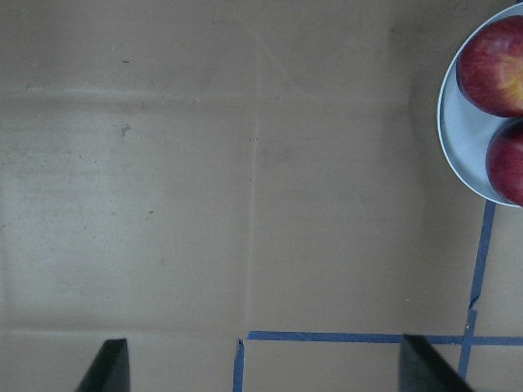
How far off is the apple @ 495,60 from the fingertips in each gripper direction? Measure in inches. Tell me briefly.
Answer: 7.5 in to the right, 5.3 in up and 7.6 in forward.
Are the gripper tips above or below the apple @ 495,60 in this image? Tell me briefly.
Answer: In the image, the gripper tips are below the apple @ 495,60.
